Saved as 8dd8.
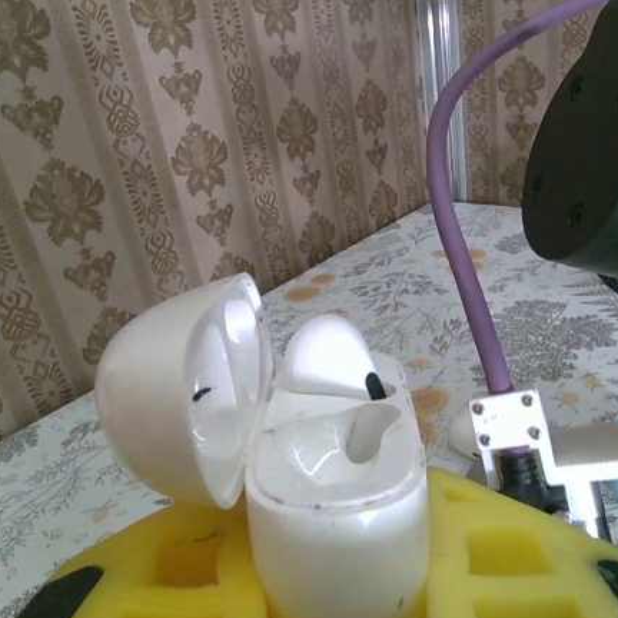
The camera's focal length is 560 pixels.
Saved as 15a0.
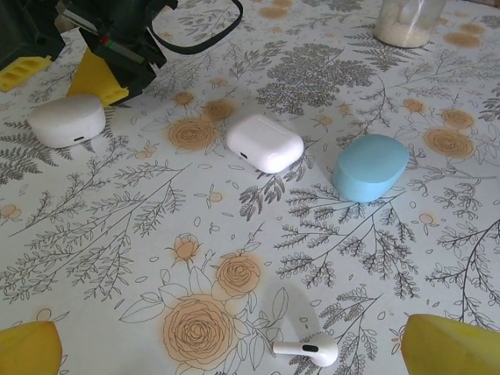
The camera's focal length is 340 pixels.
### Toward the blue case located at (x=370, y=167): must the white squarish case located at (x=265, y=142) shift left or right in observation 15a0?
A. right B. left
A

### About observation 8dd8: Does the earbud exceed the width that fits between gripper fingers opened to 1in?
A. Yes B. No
B

